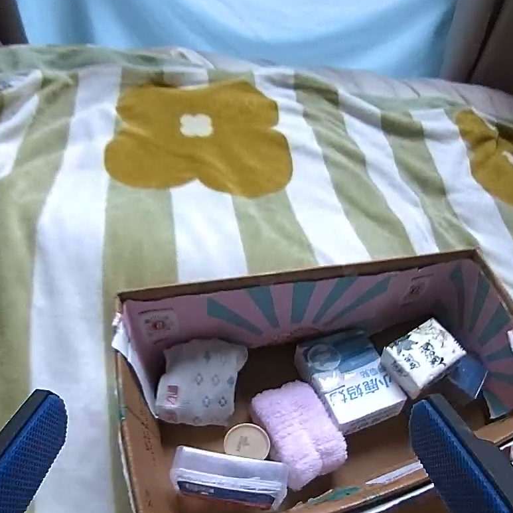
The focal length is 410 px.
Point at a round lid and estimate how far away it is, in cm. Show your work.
Pixel: (247, 442)
Edge pixels: (224, 436), (270, 444)
Size in pixels = sqrt((270 - 224)**2 + (444 - 436)**2) = 47 px
Real size ~ 3.4 cm
Depth = focal length * real size / size in pixels = 410 * 3.4 / 47 = 29.7 cm
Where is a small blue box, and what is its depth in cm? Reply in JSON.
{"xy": [472, 378], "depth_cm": 31.0}
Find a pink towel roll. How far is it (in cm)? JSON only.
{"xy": [299, 435], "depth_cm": 28.2}
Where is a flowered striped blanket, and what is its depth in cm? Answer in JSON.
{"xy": [40, 245], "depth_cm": 35.3}
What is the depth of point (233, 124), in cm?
53.2
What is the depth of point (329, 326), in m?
0.351
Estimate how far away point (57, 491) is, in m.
0.259
